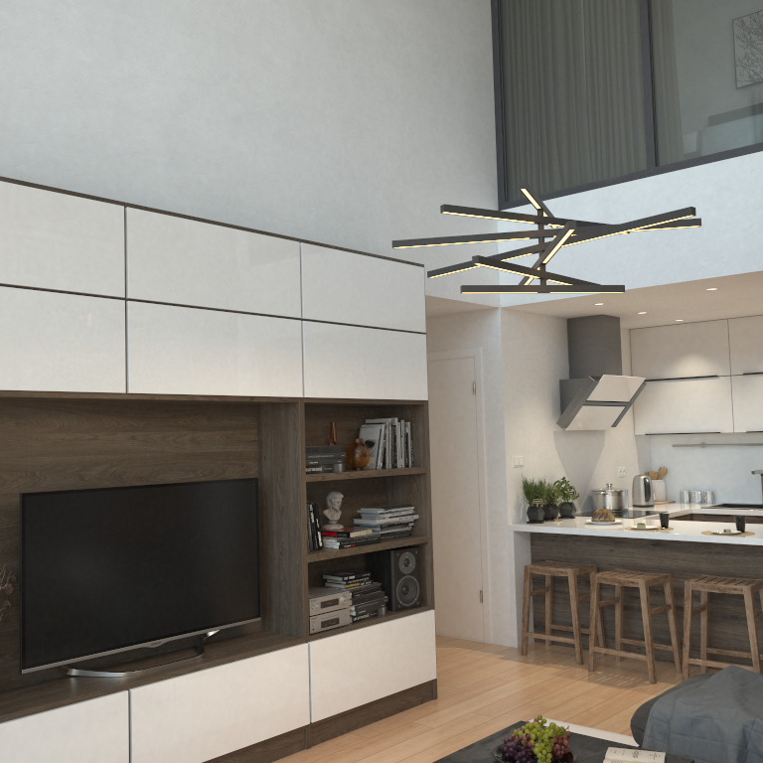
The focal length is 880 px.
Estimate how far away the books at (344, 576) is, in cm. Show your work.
Edges: (323, 576), (370, 576)
Physical size ≈ 26.0 cm
Apparent size = 370 - 323 = 47 px
Distance from the camera = focal length * physical size / apparent size = 880 * 26.0 / 47 = 486.8 cm
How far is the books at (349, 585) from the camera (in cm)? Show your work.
Edges: (324, 585), (379, 582)
Physical size ≈ 29.8 cm
Apparent size = sqrt((379 - 324)^2 + (585 - 582)^2) = 55 px
Distance from the camera = focal length * physical size / apparent size = 880 * 29.8 / 55 = 476.8 cm
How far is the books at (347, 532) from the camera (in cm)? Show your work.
Edges: (321, 531), (372, 534)
Physical size ≈ 27.4 cm
Apparent size = sqrt((372 - 321)^2 + (534 - 531)^2) = 51 px
Distance from the camera = focal length * physical size / apparent size = 880 * 27.4 / 51 = 472.8 cm
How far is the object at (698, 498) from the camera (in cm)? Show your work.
Edges: (679, 497), (714, 497)
Physical size ≈ 30.0 cm
Apparent size = 714 - 679 = 35 px
Distance from the camera = focal length * physical size / apparent size = 880 * 30.0 / 35 = 754.3 cm
